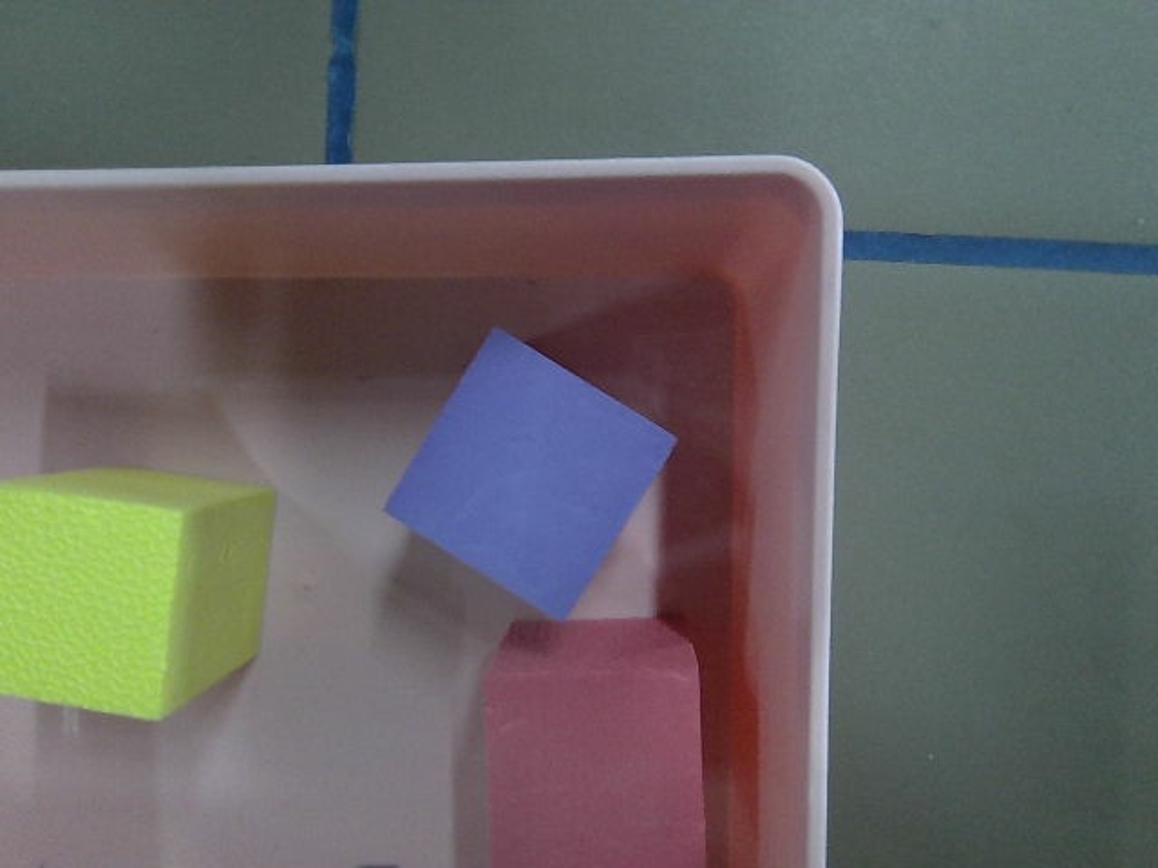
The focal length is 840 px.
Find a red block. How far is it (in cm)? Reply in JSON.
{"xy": [592, 700], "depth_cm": 23.5}
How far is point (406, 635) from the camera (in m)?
0.299
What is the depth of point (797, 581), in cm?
20.6
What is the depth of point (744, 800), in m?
0.279
